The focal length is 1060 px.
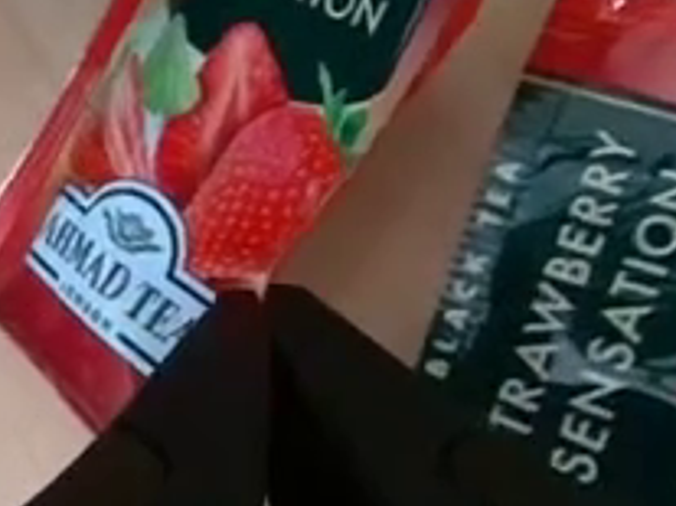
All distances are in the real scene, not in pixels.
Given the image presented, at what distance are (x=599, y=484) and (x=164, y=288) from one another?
0.053 m

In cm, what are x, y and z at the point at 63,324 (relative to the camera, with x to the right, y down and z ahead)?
(-3.5, 0.9, 13.3)

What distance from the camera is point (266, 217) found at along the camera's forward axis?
0.122m

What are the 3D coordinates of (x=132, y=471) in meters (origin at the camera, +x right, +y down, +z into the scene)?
(-0.013, 0.014, 0.067)

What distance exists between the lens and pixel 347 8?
123 millimetres

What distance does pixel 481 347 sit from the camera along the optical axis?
112 millimetres

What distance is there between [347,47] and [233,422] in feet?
0.192

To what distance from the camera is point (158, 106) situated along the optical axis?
13.2 cm

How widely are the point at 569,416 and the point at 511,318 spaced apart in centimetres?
1.1

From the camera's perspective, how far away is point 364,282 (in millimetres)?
121

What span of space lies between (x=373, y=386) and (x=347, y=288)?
0.039 meters

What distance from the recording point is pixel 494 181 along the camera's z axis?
0.115 metres

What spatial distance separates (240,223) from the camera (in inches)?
4.87

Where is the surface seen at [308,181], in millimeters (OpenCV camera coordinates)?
(-4, -8, 120)

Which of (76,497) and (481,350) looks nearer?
(76,497)

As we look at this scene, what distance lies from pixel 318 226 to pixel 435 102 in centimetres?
2.0

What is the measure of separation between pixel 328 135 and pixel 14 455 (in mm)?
60

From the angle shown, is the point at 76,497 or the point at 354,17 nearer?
the point at 76,497

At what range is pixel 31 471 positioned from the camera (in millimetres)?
136

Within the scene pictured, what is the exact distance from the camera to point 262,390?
8.2 centimetres
